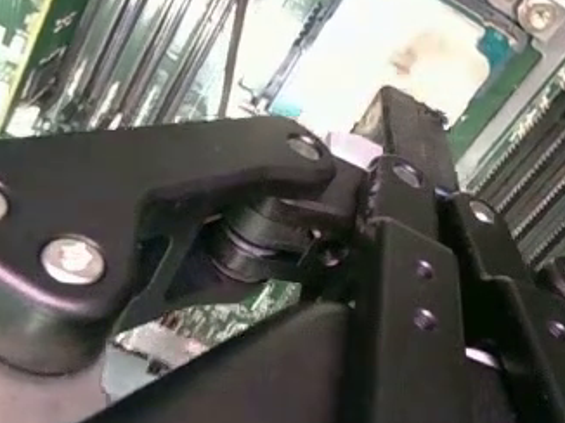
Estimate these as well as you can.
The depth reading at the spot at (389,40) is seventeen centimetres.
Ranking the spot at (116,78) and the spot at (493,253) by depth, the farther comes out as the spot at (116,78).
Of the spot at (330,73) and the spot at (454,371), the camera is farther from the spot at (330,73).
